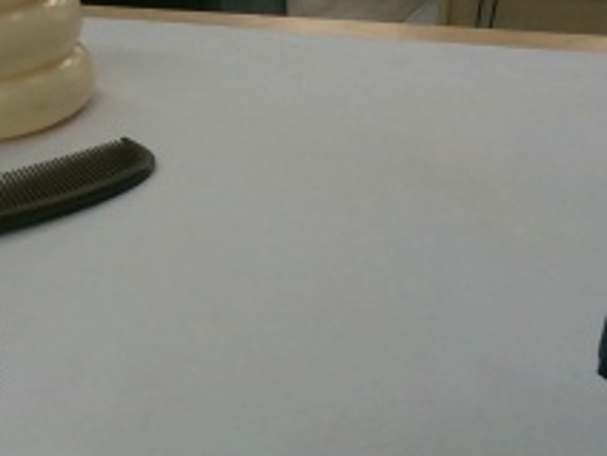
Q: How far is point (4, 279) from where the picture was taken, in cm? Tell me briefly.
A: The distance from the camera to point (4, 279) is 22.3 cm.
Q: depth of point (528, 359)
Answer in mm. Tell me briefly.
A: From the lens, point (528, 359) is about 182 mm away.
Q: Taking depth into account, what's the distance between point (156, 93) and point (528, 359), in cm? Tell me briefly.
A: The 3D distance between point (156, 93) and point (528, 359) comes to 27.2 cm.
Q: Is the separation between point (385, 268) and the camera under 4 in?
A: no
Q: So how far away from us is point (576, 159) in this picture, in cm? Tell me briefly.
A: Point (576, 159) sits 28.0 cm from the camera.
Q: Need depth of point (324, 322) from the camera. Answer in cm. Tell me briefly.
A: From the lens, point (324, 322) is about 20.0 cm away.
